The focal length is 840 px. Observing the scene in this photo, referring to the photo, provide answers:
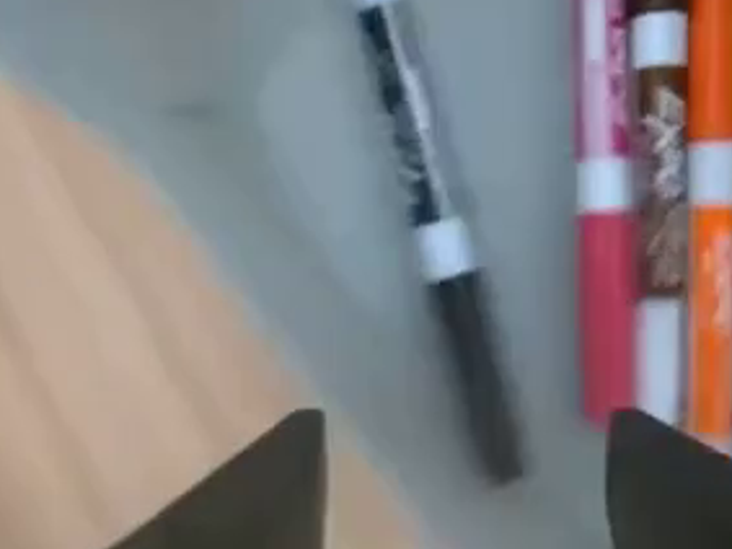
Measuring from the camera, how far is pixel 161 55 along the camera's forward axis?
20.2cm

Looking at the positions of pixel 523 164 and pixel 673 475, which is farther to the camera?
pixel 523 164

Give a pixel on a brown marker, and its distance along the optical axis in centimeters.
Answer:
(658,141), 16.9 centimeters

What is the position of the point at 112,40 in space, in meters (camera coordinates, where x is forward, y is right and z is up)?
(0.204, -0.060, 0.056)

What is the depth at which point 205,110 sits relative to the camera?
20.0 cm

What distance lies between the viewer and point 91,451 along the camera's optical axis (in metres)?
0.208

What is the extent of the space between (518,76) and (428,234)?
1.54 inches

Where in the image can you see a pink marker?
(609, 169)

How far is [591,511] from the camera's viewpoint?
183 mm

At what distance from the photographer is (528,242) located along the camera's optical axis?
18.2 cm

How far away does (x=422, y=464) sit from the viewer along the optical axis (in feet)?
0.633

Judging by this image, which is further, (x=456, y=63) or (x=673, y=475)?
(x=456, y=63)

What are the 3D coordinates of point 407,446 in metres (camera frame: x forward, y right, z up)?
(0.193, 0.010, -0.040)

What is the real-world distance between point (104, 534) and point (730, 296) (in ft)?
0.516

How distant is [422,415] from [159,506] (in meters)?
0.070

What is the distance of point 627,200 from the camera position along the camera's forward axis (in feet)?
0.560

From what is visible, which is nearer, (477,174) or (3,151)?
(477,174)

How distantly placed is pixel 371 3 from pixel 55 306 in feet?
0.346

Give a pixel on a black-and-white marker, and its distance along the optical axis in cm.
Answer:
(417,195), 18.2 cm

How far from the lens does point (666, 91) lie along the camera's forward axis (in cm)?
16.8
